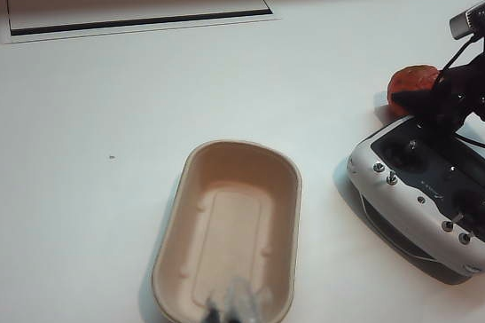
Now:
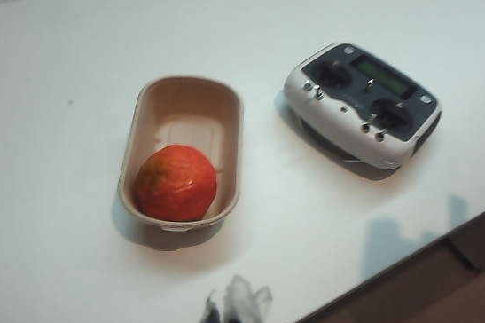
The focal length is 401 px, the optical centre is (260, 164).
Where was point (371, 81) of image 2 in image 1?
[452, 168]
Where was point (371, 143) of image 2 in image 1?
[453, 244]
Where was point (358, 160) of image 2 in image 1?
[433, 259]
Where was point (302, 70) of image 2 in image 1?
[371, 146]
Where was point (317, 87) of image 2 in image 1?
[390, 169]
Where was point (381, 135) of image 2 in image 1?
[467, 237]
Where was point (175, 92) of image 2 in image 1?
[226, 158]
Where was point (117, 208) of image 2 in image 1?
[146, 293]
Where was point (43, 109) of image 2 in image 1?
[79, 162]
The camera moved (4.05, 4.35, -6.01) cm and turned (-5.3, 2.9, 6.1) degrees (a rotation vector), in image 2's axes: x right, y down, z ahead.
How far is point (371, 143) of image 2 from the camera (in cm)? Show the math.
Same point in image 1: (453, 244)
Lens distortion: small
Corrected for the turn = (453, 244) rotated by (5.3, -2.9, -6.1) degrees = (432, 186)
Parallax in x = 432 − 371 = 61 px
Pixels from centre = 432 − 260 = 172 px
Depth = (focal length × move right − pixels from centre × move ahead) ÷ parallax = (401 × 4.05 − 172 × (-6.01)) ÷ 61 = (1624.05 − (-1033.72)) ÷ 61 = 2657.77 ÷ 61 = 43.6 cm
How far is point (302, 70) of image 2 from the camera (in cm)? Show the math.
Same point in image 1: (371, 146)
Lens distortion: small
Corrected for the turn = (371, 146) rotated by (5.3, -2.9, -6.1) degrees = (346, 98)
Parallax in x = 346 − 302 = 44 px
Pixels from centre = 346 − 260 = 86 px
Depth = (focal length × move right − pixels from centre × move ahead) ÷ parallax = (401 × 4.05 − 86 × (-6.01)) ÷ 44 = (1624.05 − (-516.86)) ÷ 44 = 2140.91 ÷ 44 = 48.7 cm
